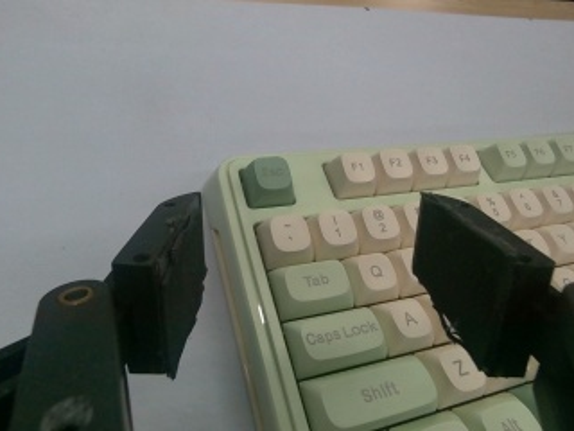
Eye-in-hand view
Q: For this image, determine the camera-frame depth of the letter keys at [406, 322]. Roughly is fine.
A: Somewhere near 13 centimetres.
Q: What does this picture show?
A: A robot gripper's two dark jaws are held over a green and cream keyboard on a pale surface.
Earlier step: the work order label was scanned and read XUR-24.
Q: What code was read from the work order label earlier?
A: It was XUR-24.
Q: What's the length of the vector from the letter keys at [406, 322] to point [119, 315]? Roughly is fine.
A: Straight line: 10 centimetres.
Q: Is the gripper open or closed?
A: The gripper is open.
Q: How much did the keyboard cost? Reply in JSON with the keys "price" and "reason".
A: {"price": null, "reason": "The price can't be told from the photo."}
